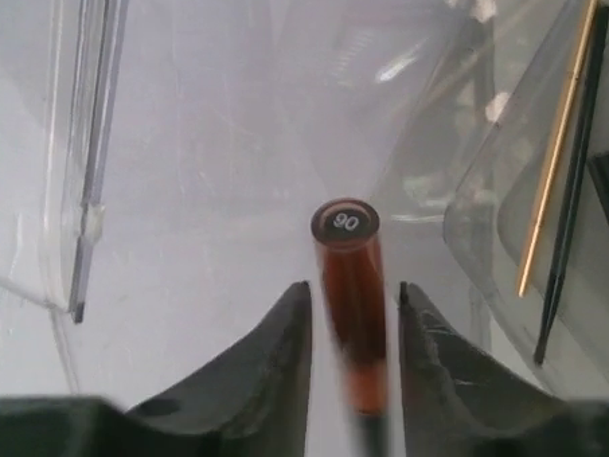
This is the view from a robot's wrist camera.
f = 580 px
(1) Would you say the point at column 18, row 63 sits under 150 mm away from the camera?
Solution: No
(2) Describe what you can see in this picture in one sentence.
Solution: A reddish-brown cylindrical object with a 90 on its end is between two dark gripper fingers, above a pale surface with clear plastic containers and thin gold and black sticks on the right.
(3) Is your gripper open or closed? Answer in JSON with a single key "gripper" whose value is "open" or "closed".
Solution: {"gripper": "open"}
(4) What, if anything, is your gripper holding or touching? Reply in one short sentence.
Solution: There is a reddish-brown cylinder between my fingers, but I can't tell whether they are touching it.
